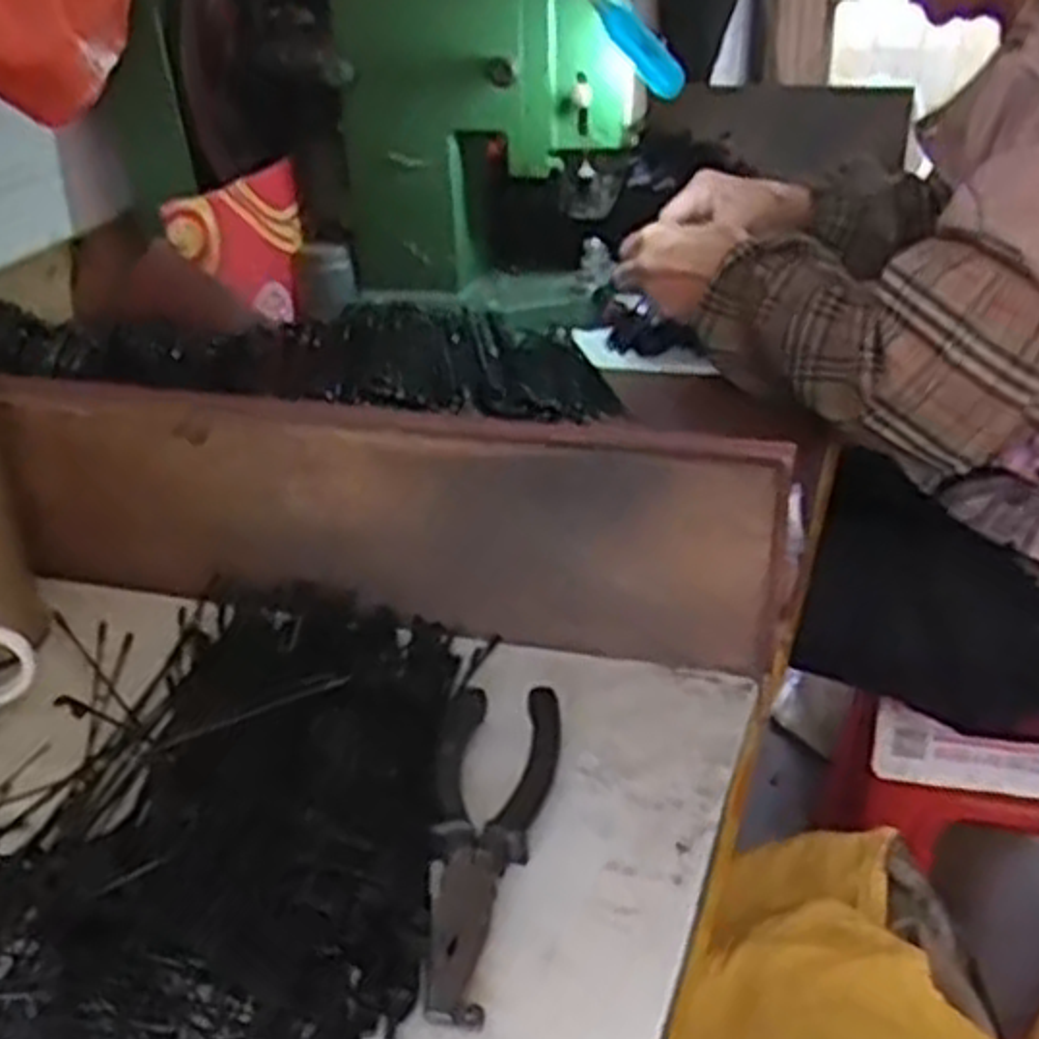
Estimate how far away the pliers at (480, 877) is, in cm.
50.2
